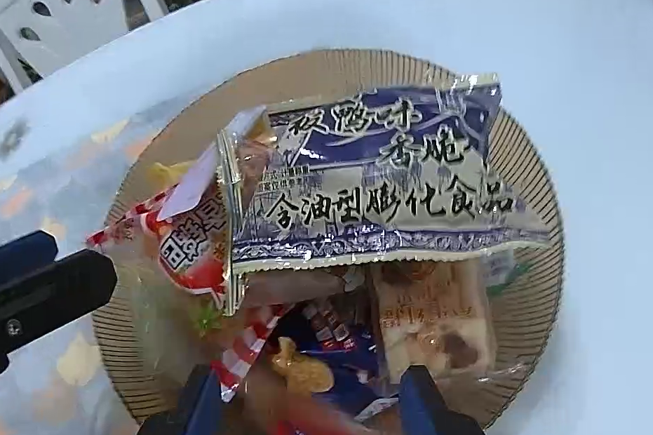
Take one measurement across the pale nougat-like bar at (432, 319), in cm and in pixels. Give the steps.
Actual size ≈ 4.8 cm
Edges: (380, 329), (488, 310)
Size in the image = √((488 - 380)² + (329 - 310)²) = 110 px
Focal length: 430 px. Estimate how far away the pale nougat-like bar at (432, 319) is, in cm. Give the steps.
Depth = focal length × actual size / size in the image = 430 × 4.8 / 110 = 18.8 cm
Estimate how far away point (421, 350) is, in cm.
17.9
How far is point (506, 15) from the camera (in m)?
0.345
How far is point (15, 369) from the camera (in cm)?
33.5
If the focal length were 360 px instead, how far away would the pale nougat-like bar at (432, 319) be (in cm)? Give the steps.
Depth = focal length × actual size / size in the image = 360 × 4.8 / 110 = 15.7 cm
